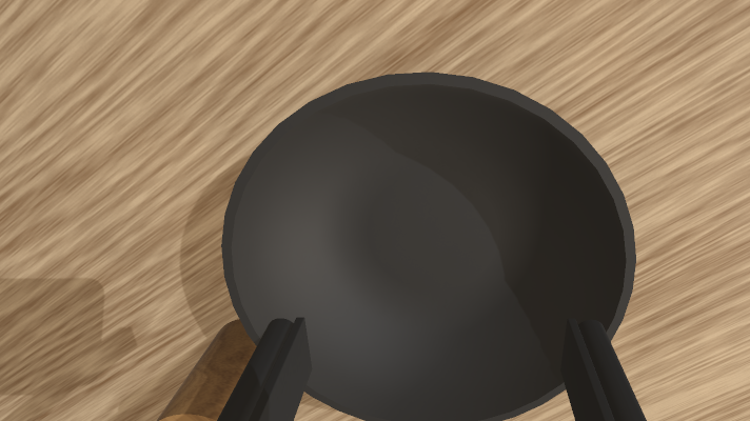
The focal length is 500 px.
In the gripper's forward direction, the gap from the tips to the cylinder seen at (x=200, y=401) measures 6.6 cm.
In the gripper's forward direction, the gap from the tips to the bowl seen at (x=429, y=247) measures 10.7 cm.
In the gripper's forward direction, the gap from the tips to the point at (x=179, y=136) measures 11.3 cm.
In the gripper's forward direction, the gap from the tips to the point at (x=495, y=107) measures 8.8 cm.
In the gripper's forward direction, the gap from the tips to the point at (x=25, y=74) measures 11.4 cm.
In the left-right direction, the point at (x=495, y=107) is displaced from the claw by 1.6 cm to the right.
